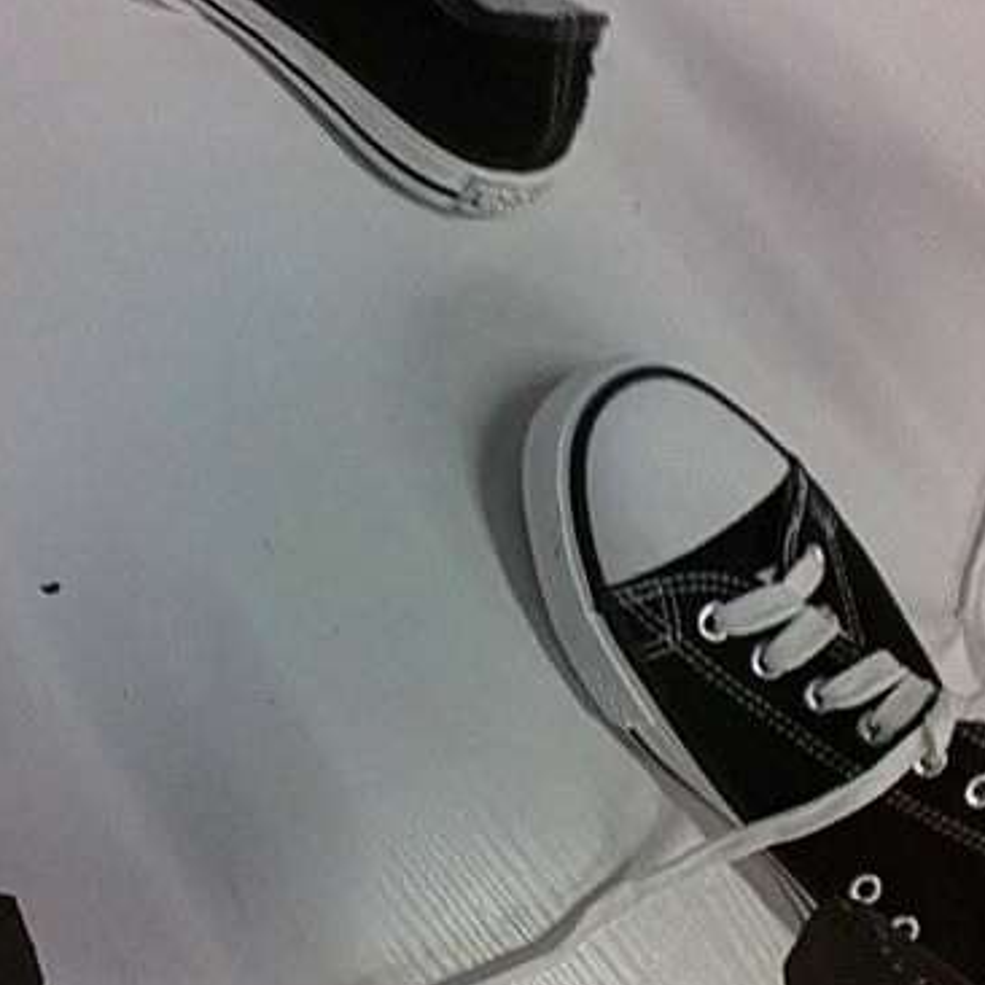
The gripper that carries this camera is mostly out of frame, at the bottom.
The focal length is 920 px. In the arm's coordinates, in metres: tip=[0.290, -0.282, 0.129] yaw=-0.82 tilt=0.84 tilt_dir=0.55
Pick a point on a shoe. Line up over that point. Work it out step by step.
Shoe: pixel (730, 625)
Going straight down, the gripper lands at: (311, 892)
Gap right in the picture ≈ 0.093 m
Gap up in the picture ≈ 0.061 m
Picture right, in the arm's axes = (cos(yaw), sin(yaw)) = (cos(-0.82), sin(-0.82)) = (0.682, -0.731)
Picture up, in the arm's axes = (-sin(yaw), cos(yaw)) = (0.731, 0.682)
Move = gap right × picture right + gap up × picture up = 0.093 × (0.682, -0.731) + 0.061 × (0.731, 0.682) = (0.108, -0.026) m
Goal = tip + move = (0.290, -0.282) + (0.108, -0.026) = (0.398, -0.308) m
Distance to move = √(0.108² + (-0.026)²) = 0.111 m
Lined up before moving (within 0.02 m)? 0.111 ≥ 0.02, so no
